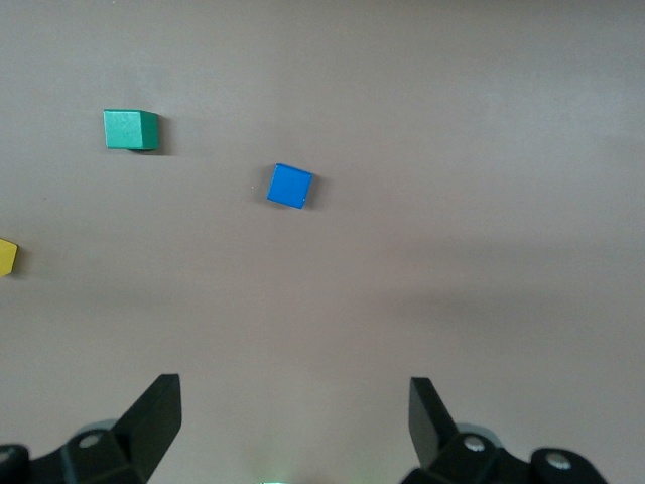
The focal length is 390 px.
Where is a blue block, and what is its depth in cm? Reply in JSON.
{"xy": [291, 187], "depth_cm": 52.6}
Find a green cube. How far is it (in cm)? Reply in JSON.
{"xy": [130, 128], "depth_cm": 49.9}
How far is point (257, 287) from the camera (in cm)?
60.2
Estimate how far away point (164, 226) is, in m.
0.580
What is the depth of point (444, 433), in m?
0.115
